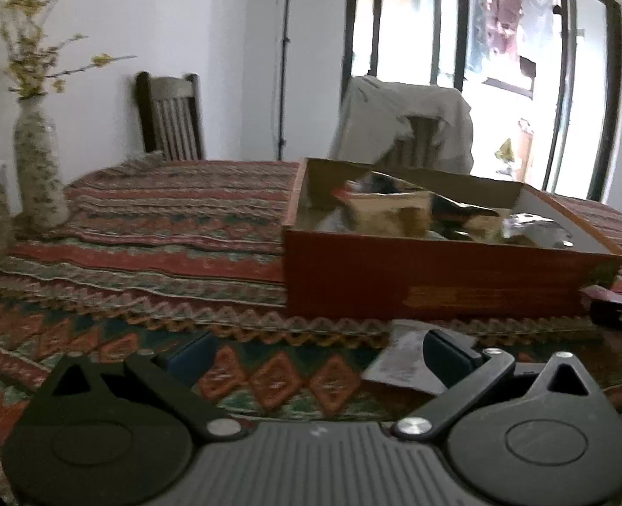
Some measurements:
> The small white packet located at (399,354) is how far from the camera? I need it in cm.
18.8 cm
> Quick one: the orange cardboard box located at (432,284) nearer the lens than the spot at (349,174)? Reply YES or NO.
YES
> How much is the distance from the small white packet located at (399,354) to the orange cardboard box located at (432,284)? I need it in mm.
60 mm
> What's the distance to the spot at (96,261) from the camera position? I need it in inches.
11.3 in
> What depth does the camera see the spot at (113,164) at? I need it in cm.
66.9 cm
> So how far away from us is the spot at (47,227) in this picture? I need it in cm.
34.2 cm
